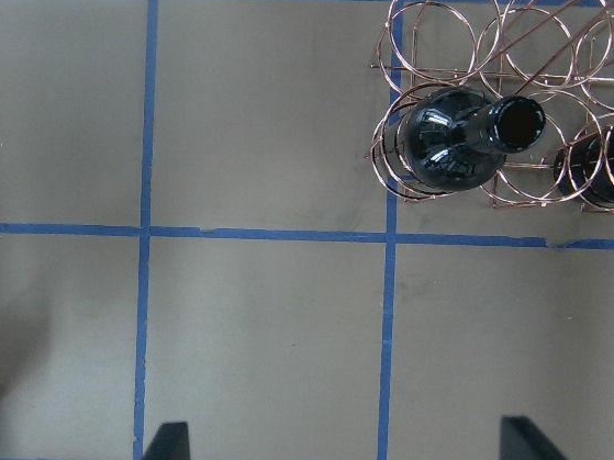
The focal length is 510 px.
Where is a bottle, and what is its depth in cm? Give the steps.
Location: (456, 138)
Edge pixels: (436, 92), (496, 171)
Size in pixels = √((496 - 436)² + (171 - 92)²) = 99 px
Real size ≈ 6.7 cm
Depth = focal length · real size / size in pixels = 510 · 6.7 / 99 = 34.5 cm
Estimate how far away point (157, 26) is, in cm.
50.6
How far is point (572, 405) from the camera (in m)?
0.511
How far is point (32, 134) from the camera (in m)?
0.509
